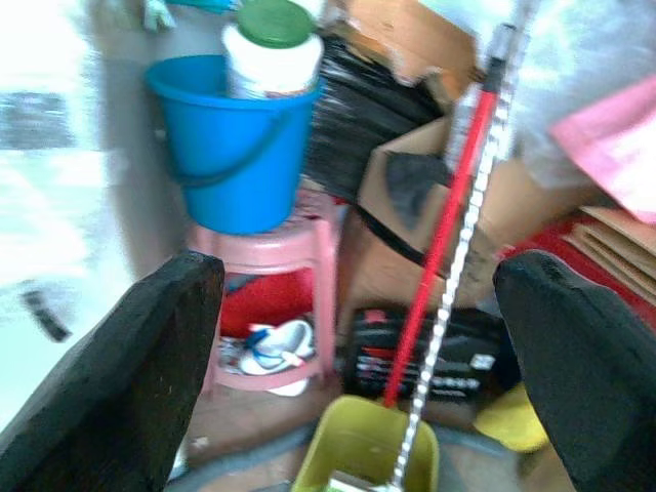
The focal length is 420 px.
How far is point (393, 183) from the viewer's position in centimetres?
74.0

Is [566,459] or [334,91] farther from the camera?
[334,91]

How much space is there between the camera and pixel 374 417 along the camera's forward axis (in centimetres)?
84.2

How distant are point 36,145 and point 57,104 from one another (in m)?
0.043

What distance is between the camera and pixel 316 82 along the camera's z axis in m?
0.633

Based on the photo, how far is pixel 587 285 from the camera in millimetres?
77

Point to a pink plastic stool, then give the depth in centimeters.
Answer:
[273, 262], 75.1 centimeters

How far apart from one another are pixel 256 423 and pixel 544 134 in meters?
0.785

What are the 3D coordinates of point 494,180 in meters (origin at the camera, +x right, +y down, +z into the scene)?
(0.273, -0.090, 0.662)

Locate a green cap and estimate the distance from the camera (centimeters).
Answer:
(273, 42), 56.2 centimeters

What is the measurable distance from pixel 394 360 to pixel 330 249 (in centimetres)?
27.5

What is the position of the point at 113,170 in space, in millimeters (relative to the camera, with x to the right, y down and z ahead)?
(-207, -66, 409)

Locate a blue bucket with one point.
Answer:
[224,144]

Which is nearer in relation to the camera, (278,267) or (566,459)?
(566,459)

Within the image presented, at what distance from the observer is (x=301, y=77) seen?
0.596 meters

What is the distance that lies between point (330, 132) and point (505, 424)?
2.193 feet

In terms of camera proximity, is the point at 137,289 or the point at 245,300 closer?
the point at 137,289

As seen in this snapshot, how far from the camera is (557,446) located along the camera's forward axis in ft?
0.265

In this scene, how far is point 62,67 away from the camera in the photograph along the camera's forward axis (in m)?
0.350

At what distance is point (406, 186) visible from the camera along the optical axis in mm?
722
